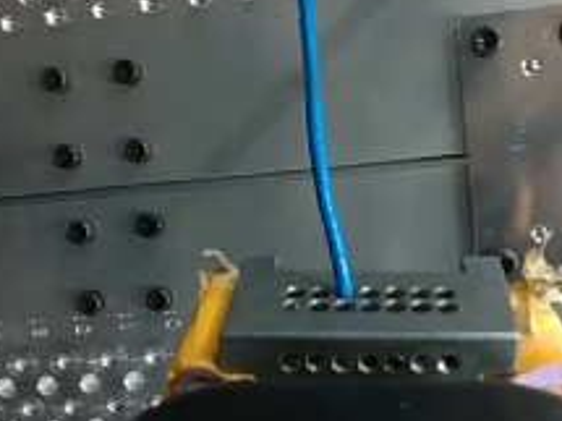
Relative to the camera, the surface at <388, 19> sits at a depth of 12 in.
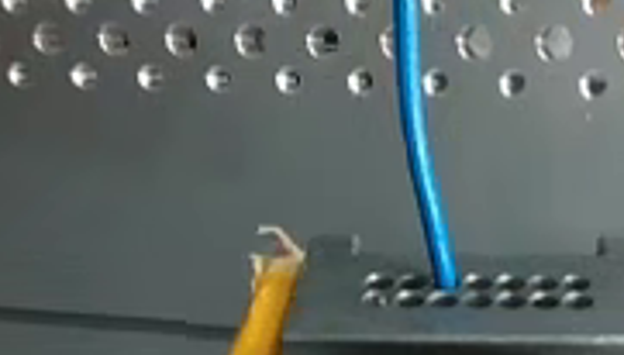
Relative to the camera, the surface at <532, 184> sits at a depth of 10 in.
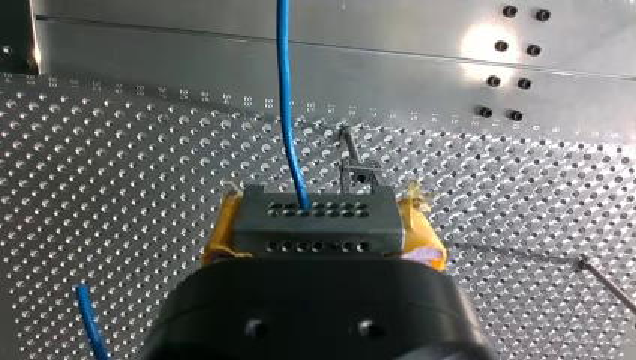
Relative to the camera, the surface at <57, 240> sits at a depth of 19 in.
